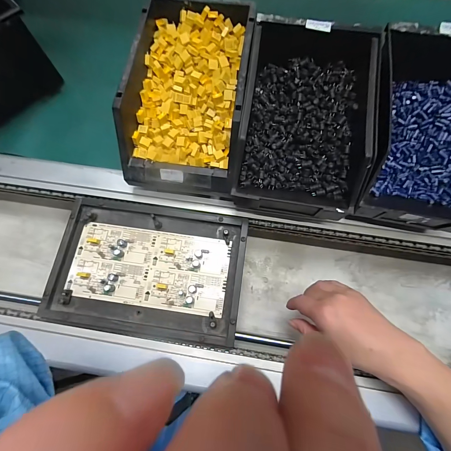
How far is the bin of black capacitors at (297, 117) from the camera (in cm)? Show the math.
Opposite edges: (325, 22), (297, 214)
Real size ≈ 25.0 cm
Size in the image = √((325 − 297)² + (214 − 22)²) = 194 px
Focal length ≈ 250 px
Distance from the camera = focal length × real size ÷ size in the image = 250 × 25.0 ÷ 194 = 32.2 cm
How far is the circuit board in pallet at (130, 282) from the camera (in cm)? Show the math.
Opposite edges: (54, 259), (241, 288)
Real size ≈ 26.3 cm
Size in the image = √((241 − 54)² + (288 − 259)²) = 189 px
Distance from the camera = focal length × real size ÷ size in the image = 250 × 26.3 ÷ 189 = 34.8 cm
